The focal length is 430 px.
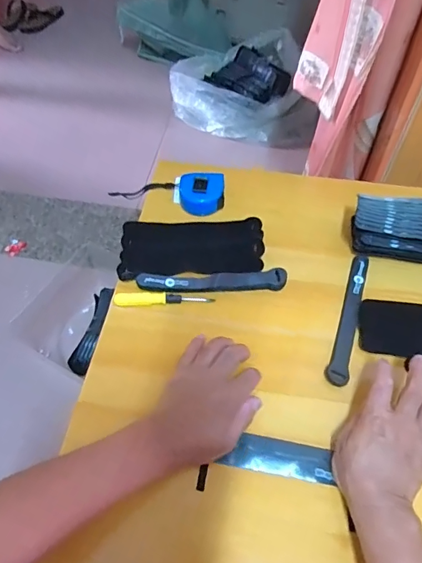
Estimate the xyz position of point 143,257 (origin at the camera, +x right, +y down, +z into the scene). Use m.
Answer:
(-0.095, -0.034, 0.607)

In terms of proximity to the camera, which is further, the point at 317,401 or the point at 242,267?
the point at 242,267

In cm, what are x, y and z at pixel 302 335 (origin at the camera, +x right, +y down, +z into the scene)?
(11.7, 6.8, 55.0)

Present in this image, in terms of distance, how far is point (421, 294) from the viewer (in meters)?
0.58

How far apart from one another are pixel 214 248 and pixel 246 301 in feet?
0.31

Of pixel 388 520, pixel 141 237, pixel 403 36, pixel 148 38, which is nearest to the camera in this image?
pixel 388 520

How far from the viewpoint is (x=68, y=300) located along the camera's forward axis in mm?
1223

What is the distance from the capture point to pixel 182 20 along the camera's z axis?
5.517 feet

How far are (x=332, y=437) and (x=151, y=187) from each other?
0.46 meters

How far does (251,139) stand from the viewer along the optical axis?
1546 mm

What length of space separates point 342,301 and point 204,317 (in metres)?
0.18

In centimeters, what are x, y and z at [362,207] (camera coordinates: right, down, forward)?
(20.9, -10.1, 59.6)

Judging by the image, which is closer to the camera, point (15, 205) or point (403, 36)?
point (403, 36)

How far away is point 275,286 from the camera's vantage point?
58.0 centimetres

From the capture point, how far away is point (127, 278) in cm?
59.0

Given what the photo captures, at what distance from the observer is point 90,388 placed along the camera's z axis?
0.51m

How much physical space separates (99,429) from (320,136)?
2.409 feet

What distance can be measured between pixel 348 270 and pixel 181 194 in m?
0.27

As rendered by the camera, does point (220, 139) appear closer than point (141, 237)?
No

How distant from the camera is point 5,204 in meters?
1.32

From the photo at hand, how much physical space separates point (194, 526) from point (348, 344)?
274mm

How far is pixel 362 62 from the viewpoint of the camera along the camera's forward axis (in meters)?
0.75

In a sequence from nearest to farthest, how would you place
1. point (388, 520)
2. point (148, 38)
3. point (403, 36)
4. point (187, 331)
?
1. point (388, 520)
2. point (187, 331)
3. point (403, 36)
4. point (148, 38)
